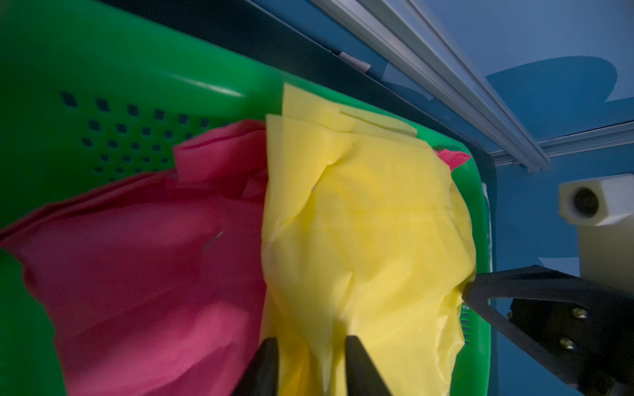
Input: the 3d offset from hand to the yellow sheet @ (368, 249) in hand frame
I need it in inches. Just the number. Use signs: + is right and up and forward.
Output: (0.9, 1.2, 0.5)
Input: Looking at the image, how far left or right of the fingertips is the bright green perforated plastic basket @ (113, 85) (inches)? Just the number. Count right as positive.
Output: -2.8
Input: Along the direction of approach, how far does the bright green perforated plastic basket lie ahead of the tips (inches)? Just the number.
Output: 1.0
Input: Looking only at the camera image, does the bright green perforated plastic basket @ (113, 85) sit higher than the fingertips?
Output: yes
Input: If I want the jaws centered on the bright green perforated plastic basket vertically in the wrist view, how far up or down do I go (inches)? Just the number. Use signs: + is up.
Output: 3.5
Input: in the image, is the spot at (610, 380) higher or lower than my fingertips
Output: lower
